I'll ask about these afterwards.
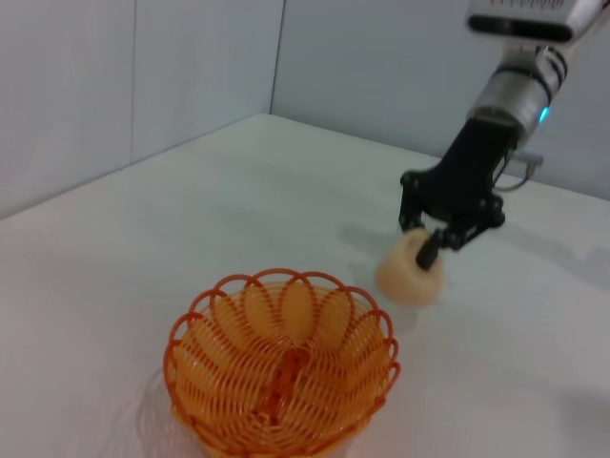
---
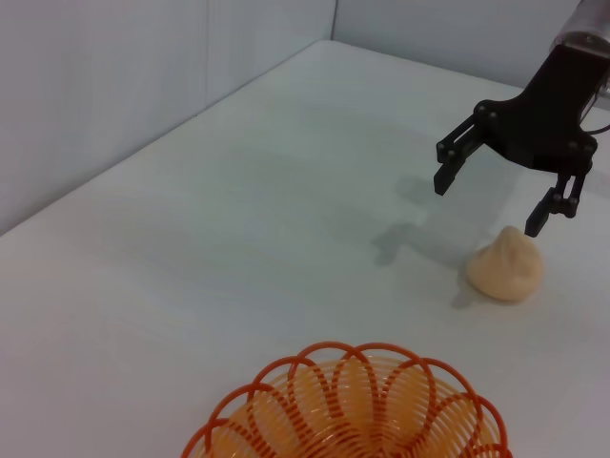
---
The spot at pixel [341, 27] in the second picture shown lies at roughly 95.6cm from the camera.
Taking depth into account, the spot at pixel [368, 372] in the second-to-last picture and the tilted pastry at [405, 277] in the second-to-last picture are 9.9cm apart.
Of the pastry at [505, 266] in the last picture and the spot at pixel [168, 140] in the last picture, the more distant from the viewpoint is the spot at pixel [168, 140] in the last picture.
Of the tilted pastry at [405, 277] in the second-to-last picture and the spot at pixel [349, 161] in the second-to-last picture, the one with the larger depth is the spot at pixel [349, 161] in the second-to-last picture.
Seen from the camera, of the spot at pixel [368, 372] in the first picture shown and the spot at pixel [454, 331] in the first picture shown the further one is the spot at pixel [454, 331] in the first picture shown.
